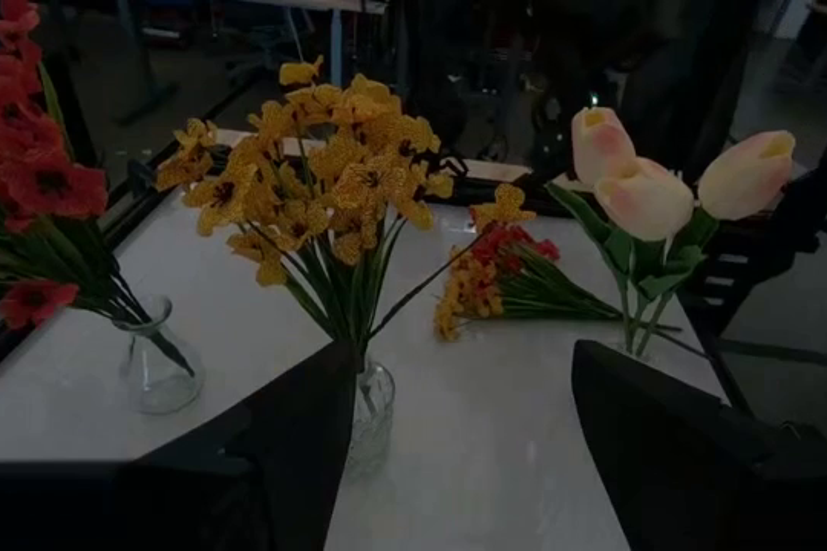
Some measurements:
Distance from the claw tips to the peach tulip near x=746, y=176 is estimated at 185 mm.
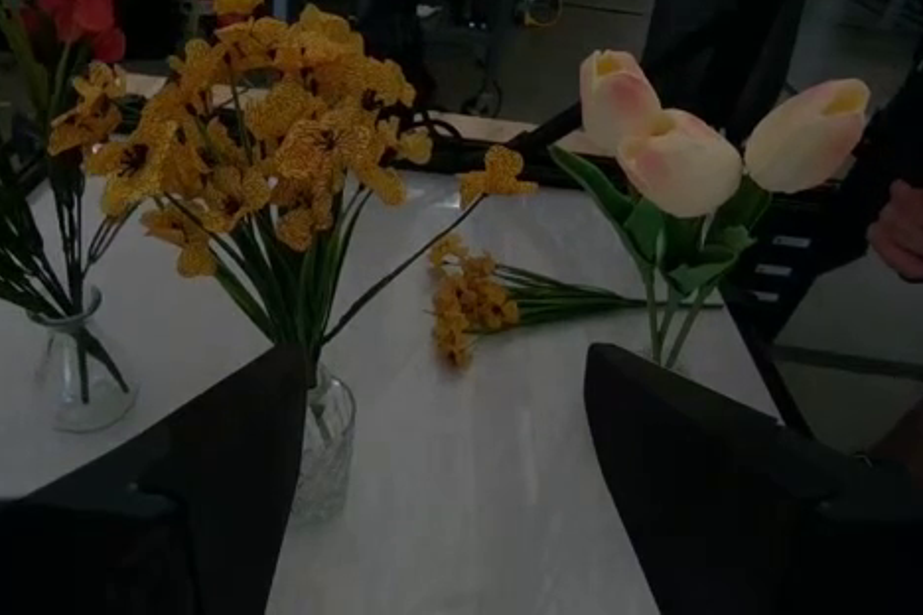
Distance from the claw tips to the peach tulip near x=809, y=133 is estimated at 184 mm.
